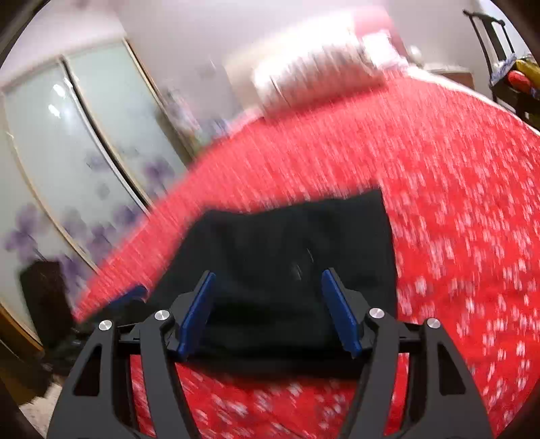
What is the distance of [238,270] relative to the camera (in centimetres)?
20.3

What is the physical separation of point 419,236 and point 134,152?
81.59 inches

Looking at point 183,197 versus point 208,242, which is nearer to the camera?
point 208,242

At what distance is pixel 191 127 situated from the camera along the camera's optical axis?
1815 mm

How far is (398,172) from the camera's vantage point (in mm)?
272

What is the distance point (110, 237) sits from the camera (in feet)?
4.357

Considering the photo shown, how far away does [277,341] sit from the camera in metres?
0.119

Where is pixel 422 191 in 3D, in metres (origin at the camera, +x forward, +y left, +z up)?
(0.219, -0.200, 0.037)

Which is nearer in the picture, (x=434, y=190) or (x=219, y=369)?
(x=219, y=369)

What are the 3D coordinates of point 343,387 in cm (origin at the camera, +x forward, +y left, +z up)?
(10.0, -4.9, -11.3)

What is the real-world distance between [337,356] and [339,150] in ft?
1.336

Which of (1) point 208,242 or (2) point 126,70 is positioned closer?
(1) point 208,242

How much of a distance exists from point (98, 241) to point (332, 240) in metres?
1.764

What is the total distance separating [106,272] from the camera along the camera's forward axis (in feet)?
1.737

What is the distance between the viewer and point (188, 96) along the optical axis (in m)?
1.739

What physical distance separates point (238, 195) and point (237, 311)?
352mm

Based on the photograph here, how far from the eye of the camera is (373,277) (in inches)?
4.92
